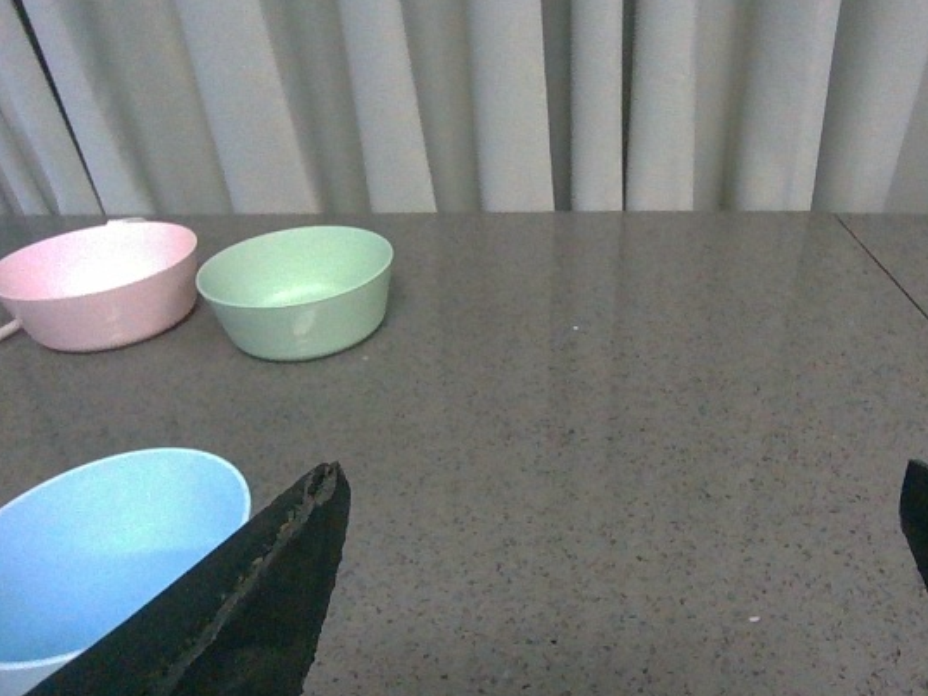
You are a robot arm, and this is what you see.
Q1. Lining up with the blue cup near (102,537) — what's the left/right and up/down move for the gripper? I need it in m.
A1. 0.156 m to the left, 0.105 m down.

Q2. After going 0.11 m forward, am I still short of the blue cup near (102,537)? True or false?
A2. False.

